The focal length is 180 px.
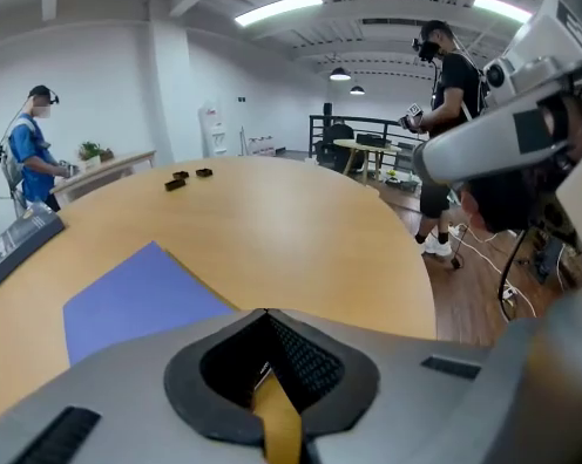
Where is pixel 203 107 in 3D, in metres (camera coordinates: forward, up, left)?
(2.286, 2.069, 1.380)

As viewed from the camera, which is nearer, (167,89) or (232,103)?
(167,89)

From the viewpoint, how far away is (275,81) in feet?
11.45

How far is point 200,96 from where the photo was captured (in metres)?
2.26

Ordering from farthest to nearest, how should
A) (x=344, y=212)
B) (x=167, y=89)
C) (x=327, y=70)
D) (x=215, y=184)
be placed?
(x=327, y=70)
(x=167, y=89)
(x=215, y=184)
(x=344, y=212)

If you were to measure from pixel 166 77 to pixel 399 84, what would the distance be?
6370 millimetres

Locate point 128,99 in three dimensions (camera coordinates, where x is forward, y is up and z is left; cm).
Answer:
(135.0, 174.6, 204.7)

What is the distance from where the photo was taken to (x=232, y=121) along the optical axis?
3.04 meters

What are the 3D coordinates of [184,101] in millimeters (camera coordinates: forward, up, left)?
(1893, 1912, 1482)

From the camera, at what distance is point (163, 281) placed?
0.16m

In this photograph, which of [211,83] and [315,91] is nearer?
[211,83]

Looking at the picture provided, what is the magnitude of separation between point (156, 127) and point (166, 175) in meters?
2.40

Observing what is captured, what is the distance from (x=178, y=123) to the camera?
196.7 cm

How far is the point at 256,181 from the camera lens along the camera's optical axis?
0.43m

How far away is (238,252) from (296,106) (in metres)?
5.64

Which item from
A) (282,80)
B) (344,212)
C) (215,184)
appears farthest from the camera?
(282,80)

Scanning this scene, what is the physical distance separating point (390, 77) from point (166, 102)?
250.71 inches

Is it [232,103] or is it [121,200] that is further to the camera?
[232,103]

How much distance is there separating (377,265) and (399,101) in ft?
22.80

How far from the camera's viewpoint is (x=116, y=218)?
0.893ft

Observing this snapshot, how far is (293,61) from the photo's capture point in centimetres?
370.5

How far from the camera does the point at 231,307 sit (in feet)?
0.49

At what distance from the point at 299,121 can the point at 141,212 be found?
5.70 meters
